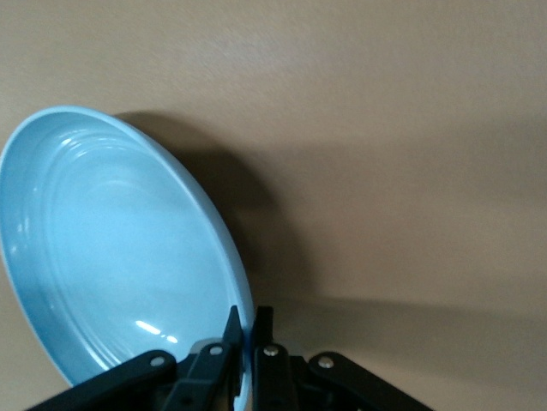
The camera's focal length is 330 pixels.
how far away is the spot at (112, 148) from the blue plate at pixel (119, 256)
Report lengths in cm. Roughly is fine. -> 6 cm
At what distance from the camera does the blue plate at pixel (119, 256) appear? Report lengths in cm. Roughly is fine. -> 19 cm
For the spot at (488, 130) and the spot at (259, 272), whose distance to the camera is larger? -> the spot at (259, 272)
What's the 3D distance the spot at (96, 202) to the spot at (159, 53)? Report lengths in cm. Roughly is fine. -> 9 cm
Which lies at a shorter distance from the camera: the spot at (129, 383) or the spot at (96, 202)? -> the spot at (129, 383)
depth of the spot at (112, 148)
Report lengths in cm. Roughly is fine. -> 17 cm
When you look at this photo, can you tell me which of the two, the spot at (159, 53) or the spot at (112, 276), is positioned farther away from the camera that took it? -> the spot at (112, 276)
